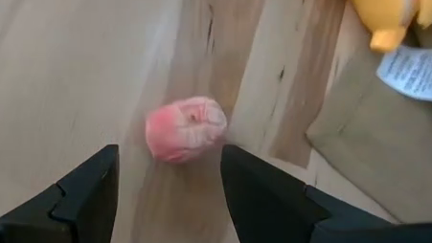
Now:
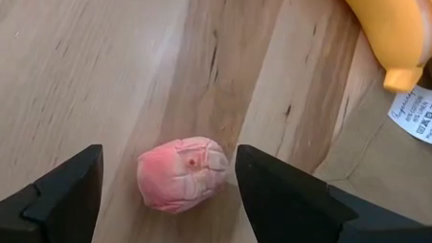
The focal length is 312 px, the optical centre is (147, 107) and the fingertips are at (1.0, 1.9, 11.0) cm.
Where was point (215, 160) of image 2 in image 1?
[213, 115]
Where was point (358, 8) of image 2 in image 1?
out of view
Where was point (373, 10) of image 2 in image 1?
out of view
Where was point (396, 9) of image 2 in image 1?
out of view
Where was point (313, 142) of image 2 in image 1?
[307, 101]
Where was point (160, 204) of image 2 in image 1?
[167, 154]
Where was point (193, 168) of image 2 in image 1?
[195, 122]
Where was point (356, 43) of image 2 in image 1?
[344, 9]
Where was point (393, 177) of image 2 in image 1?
[383, 131]
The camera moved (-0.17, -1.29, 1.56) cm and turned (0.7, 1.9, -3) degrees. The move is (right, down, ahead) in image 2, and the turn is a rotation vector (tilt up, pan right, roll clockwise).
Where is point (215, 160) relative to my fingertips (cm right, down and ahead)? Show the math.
In image 1: (213, 115)
Lens distortion: small
Without the rotation = (213, 115) rotated by (-0.7, -1.9, 3) degrees = (202, 122)
Shift in y = 122 - 160 = -38 px
Pixels from centre = 122 - 107 = 15 px
Depth = (focal length · move down - pixels from centre · move ahead) / shift = (312 · (-1.29) - 15 · 1.56) / (-38) = (-402.48 - 23.4) / (-38) = -425.88 / (-38) = 11.2 cm
Right of the camera = (x - centre x) · depth / focal length = (215 - 147) · 11.2 / 312 = 2.4 cm
Down from the camera = (y - centre y) · depth / focal length = (160 - 107) · 11.2 / 312 = 1.9 cm
Offset = (right, down, depth) - fingertips = (2.4, 1.9, 11.2) - (1.0, 1.9, 11.0) = (1.4, 0.0, 0.2) cm
Between the fingers? yes
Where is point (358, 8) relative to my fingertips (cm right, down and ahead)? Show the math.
In image 1: out of view, so can't triangulate
Depth by eye ≈ 14.6 cm
Right of the camera = (x - centre x) · depth / focal length = (358 - 147) · 14.6 / 312 = 9.9 cm
Down from the camera = (y - centre y) · depth / focal length = (8 - 107) · 14.6 / 312 = -4.6 cm
Offset = (right, down, depth) - fingertips = (9.9, -4.6, 14.6) - (1.0, 1.9, 11.0) = (8.9, -6.5, 3.6) cm
Between the fingers? no
